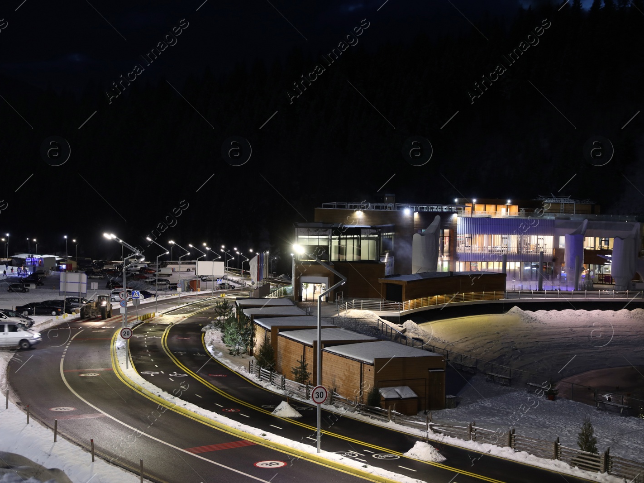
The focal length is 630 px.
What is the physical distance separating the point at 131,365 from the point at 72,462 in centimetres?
1638

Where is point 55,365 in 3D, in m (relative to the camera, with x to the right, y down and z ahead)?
(-14.66, 6.85, 34.64)

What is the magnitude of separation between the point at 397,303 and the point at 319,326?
34169 mm

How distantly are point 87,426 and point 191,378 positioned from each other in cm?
977

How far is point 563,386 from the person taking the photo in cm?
4001

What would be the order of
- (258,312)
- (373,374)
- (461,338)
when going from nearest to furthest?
(373,374), (258,312), (461,338)

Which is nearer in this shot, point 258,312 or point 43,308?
point 258,312

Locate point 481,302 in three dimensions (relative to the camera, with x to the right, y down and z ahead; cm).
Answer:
(1596, 608, 6275)

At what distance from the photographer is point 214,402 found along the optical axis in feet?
92.2

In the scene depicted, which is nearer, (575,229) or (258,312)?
(258,312)

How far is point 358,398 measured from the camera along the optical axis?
92.9 ft

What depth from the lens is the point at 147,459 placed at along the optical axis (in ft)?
65.7

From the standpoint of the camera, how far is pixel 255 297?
232 feet

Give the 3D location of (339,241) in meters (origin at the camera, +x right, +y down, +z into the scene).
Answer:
(1.83, 0.05, 64.80)

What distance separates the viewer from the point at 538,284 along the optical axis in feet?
234

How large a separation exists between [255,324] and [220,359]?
3132 mm

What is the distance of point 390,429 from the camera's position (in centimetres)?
2482

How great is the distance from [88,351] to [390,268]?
3864cm

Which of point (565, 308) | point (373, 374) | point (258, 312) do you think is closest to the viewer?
point (373, 374)

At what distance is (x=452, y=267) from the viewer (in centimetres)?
7526

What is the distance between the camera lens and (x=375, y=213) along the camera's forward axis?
7108 cm

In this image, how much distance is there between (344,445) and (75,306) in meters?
48.4

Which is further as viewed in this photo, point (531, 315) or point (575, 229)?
point (575, 229)
